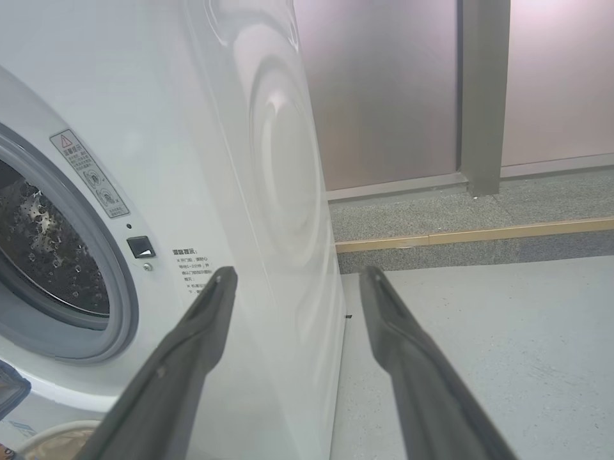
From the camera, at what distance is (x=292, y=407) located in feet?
1.196

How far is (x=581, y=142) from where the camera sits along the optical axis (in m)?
1.045

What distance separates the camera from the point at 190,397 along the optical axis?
72mm

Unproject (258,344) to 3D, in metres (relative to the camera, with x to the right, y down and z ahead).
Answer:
(-0.047, 0.110, 0.301)

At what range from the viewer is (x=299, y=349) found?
0.413 metres

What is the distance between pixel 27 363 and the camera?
1.472ft

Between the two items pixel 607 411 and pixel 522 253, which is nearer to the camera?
pixel 607 411

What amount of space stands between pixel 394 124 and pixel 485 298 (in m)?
0.666

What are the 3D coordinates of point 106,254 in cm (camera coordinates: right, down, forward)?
(-19.8, 2.4, 30.3)

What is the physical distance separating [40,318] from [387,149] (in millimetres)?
1110

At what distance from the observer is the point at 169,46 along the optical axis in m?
0.197

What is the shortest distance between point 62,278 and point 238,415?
1.223 feet

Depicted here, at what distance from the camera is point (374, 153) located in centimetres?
120.8

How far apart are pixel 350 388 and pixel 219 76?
623 millimetres

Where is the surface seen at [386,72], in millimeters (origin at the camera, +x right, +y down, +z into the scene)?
(271, -540, 1077)

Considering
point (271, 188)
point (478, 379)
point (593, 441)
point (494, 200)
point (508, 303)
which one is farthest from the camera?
point (494, 200)

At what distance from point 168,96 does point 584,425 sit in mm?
743

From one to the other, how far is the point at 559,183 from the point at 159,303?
121.3 cm

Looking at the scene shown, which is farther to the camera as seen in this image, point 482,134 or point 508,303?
point 482,134

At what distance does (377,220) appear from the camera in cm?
105.2

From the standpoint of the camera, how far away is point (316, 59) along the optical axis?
1091 millimetres

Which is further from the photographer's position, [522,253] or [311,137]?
[522,253]

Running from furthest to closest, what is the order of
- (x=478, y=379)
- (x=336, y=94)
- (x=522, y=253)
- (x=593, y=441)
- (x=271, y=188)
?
(x=336, y=94)
(x=522, y=253)
(x=478, y=379)
(x=593, y=441)
(x=271, y=188)
